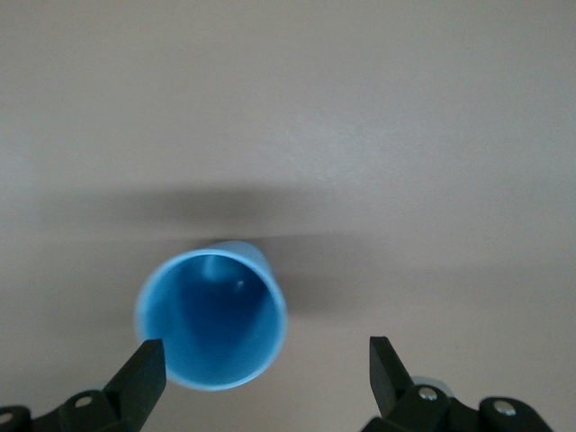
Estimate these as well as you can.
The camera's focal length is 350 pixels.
Query: How far forward until the jaws are level with the cup seen at <211, 319>? No need to be exact. Answer in a sentence.
Result: Along where the gripper points, the separation between its tips and the cup seen at <211, 319> is 102 millimetres.
Query: For this frame, decide whether the end effector is aligned with the cup seen at <211, 319> to within 29 millimetres.
Result: No
